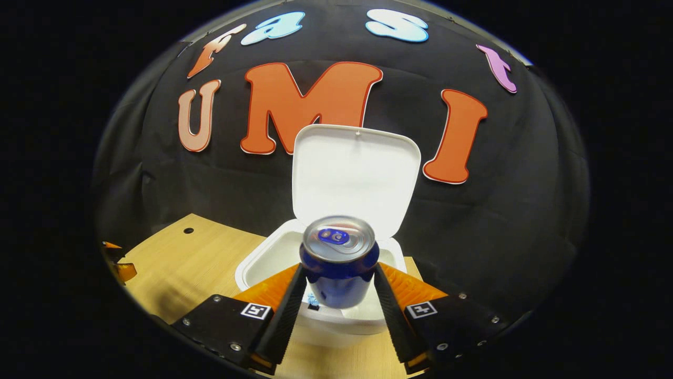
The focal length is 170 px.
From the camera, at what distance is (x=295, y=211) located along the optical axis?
28.9 cm

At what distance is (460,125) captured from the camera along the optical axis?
303 millimetres

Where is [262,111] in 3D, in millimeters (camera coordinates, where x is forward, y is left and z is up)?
(345, 188, 234)

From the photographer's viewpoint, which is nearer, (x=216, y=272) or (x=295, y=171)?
(x=295, y=171)

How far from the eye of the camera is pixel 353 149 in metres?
0.226

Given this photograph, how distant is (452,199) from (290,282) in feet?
1.617

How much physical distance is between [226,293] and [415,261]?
26.29 inches

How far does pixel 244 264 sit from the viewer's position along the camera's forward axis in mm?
170

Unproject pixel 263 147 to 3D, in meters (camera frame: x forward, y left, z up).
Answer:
(0.398, 0.194, 0.139)

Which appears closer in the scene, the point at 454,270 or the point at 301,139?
the point at 301,139

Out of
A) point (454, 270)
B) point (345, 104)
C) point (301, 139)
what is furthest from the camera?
point (454, 270)

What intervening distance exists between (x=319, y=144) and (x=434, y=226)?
465 millimetres

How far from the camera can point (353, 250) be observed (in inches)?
4.23

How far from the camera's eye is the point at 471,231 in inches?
16.99

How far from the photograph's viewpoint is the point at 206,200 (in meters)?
0.556

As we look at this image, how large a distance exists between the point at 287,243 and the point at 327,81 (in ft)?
1.276

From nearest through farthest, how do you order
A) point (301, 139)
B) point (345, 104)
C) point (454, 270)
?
point (301, 139) → point (345, 104) → point (454, 270)

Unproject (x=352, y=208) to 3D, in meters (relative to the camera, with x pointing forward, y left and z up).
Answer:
(0.266, -0.024, -0.027)

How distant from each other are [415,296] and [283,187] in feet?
1.457

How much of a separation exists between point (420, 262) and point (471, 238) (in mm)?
236

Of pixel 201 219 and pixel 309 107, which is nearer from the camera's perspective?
pixel 309 107

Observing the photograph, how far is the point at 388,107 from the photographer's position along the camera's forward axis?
32.2 centimetres

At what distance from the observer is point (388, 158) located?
0.221 m
